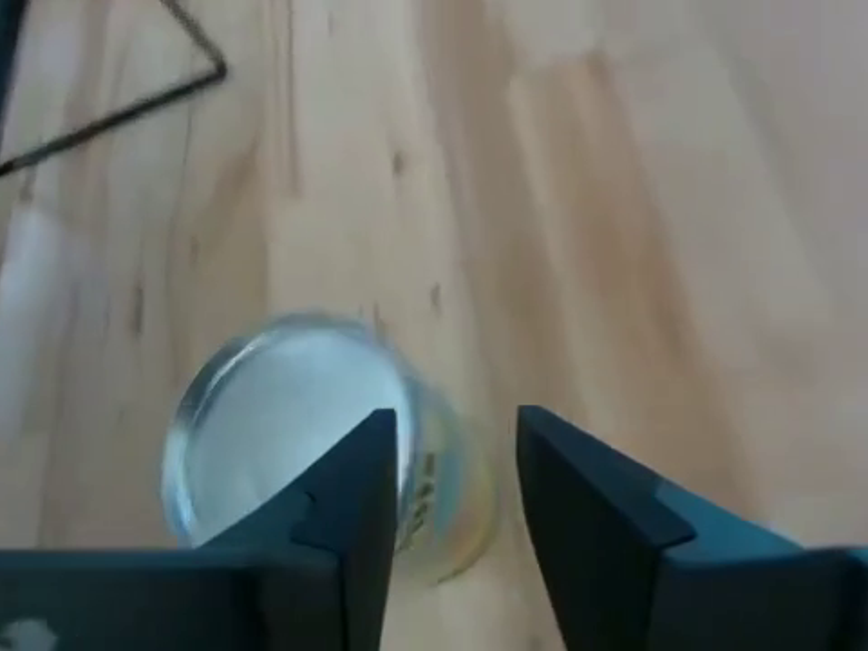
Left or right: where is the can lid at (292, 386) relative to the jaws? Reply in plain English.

Horizontally, the can lid at (292, 386) is offset from the gripper to the left.

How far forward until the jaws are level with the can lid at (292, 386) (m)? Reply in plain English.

Measured along the approach axis, the fingertips are short of the can lid at (292, 386) by 0.040 m.

